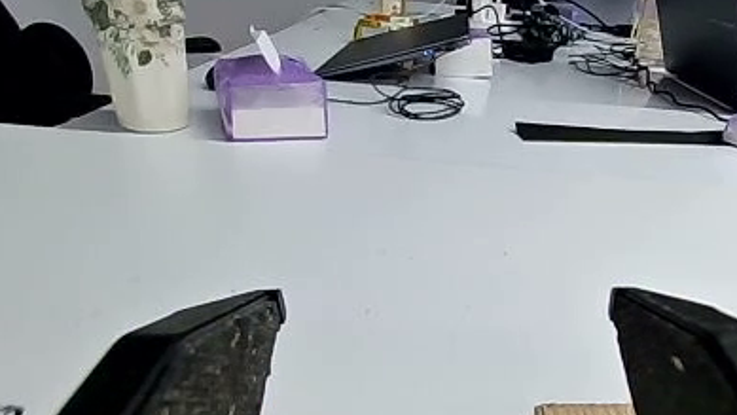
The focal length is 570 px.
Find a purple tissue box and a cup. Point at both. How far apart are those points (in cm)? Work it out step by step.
Purple tissue box: at (271, 95), depth ≈ 56.3 cm
Cup: at (139, 42), depth ≈ 52.5 cm
Difference across the image ≈ 11.5 cm
Depth difference = 56.3 - 52.5 = 3.8 cm
Distance = √(difference across the image² + depth difference²) = √(11.5² + 3.8²) = 12.1 cm
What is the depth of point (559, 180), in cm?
54.4
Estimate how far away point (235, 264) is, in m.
0.36
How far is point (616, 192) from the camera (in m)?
0.53
